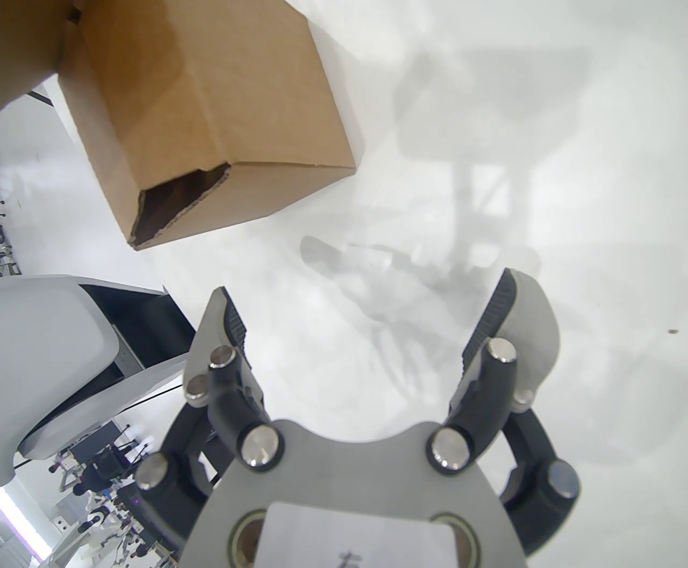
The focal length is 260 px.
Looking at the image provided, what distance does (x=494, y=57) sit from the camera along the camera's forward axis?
0.317 feet

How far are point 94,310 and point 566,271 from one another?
51.6 centimetres

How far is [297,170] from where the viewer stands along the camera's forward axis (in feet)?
0.310

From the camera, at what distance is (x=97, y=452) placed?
11.620ft

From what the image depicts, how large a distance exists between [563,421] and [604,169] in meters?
0.127

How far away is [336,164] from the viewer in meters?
0.114

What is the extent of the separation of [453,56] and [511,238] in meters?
0.080

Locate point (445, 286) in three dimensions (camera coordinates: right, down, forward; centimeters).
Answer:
(4.8, 0.8, 13.6)

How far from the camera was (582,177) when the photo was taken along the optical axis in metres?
0.098

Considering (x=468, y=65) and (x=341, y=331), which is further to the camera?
(x=341, y=331)

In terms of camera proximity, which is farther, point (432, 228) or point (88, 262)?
point (88, 262)

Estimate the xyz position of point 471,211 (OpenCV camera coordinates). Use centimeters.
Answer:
(5.4, -2.7, 11.9)

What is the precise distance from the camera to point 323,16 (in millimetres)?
117

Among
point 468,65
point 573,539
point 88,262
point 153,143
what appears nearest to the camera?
point 153,143

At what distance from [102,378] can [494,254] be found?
0.506 meters

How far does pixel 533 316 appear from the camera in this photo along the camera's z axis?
7.6 cm

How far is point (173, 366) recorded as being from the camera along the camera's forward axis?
20.06 inches

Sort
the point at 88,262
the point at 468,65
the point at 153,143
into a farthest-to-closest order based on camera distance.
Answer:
the point at 88,262
the point at 468,65
the point at 153,143

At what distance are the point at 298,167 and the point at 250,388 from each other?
7.5cm

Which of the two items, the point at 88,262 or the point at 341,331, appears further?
the point at 88,262

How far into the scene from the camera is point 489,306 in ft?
0.297

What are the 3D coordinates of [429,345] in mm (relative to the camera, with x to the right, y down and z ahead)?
(45, 44, 153)

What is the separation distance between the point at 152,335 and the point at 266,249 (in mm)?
588
